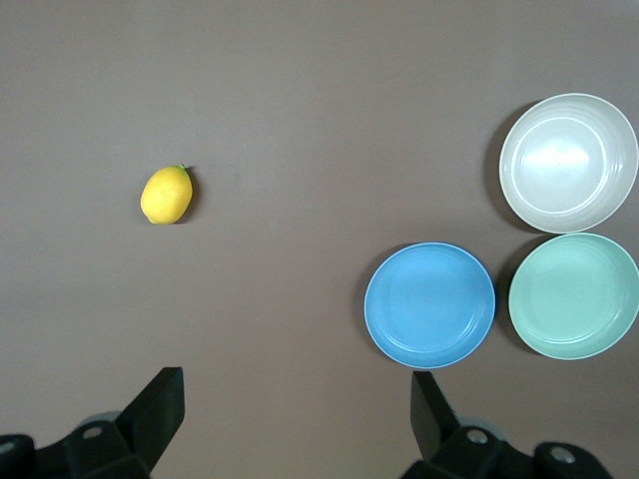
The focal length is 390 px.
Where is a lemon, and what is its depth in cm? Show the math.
Location: (167, 194)
Endpoints: (159, 169), (173, 223)
Size in the image = √((173 - 159)² + (223 - 169)²) = 56 px
Actual size ≈ 7.7 cm
Distance from the camera = focal length · actual size / size in the image = 390 · 7.7 / 56 = 53.6 cm
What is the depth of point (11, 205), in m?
0.591
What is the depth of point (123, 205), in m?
0.590
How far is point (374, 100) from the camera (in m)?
0.564
